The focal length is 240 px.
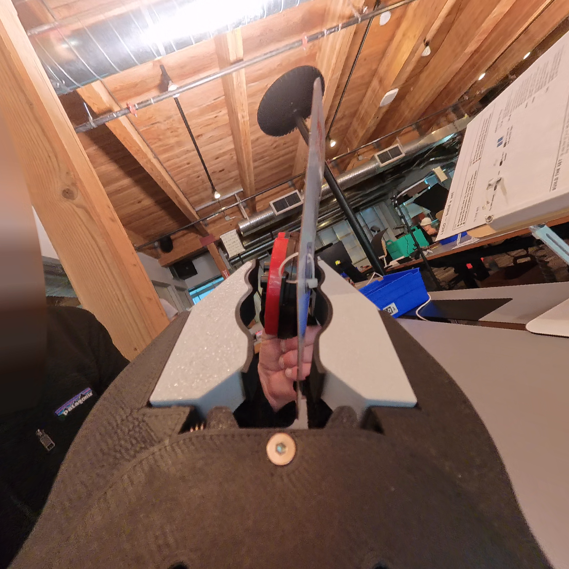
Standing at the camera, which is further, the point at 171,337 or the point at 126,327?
the point at 126,327

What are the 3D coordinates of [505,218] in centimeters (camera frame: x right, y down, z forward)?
(31.3, -9.4, 33.8)

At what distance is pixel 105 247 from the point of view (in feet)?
2.703

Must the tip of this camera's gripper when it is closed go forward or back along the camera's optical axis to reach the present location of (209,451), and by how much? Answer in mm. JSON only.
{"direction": "back", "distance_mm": 104}

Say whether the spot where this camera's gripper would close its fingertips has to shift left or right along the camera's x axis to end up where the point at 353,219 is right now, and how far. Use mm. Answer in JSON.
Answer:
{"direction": "right", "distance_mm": 365}

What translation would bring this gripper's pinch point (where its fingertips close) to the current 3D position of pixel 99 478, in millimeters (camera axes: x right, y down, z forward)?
(-38, 54, -104)

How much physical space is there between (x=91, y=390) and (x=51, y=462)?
0.315ft

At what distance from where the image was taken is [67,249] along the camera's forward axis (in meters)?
0.813

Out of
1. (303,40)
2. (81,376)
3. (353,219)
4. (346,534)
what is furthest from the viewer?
(303,40)

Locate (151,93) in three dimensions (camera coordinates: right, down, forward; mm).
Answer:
(-1357, -1958, 2443)

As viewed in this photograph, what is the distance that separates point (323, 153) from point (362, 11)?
336.7cm

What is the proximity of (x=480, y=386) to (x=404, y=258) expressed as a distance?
2.724 m

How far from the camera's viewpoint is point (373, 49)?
3288mm

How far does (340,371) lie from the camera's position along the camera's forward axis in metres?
0.070

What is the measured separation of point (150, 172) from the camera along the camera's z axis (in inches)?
115.13

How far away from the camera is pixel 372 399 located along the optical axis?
0.063 metres

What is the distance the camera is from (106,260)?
0.821m

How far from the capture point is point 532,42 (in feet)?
14.112

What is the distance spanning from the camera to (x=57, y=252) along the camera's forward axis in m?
0.814

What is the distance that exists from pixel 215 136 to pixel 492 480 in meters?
4.107

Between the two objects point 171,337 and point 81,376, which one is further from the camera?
point 81,376

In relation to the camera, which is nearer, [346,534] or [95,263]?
[346,534]

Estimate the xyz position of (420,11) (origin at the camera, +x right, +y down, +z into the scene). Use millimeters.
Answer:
(1599, -3218, 2810)

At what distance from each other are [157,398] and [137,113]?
11.494 ft

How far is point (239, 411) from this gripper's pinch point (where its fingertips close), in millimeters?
288

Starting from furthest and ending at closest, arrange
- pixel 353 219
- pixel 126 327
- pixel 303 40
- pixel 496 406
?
pixel 303 40 → pixel 353 219 → pixel 126 327 → pixel 496 406

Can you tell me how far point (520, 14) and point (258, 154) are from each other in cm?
447.6
